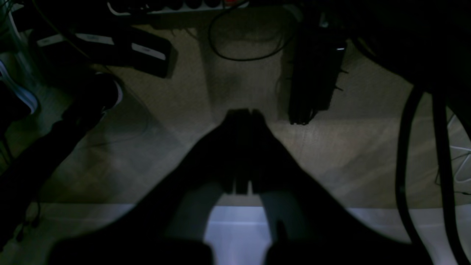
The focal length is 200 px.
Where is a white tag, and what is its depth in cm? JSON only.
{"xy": [138, 48], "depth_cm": 56.7}
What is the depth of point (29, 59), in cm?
62.0
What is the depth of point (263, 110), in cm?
72.8
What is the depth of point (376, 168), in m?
0.895
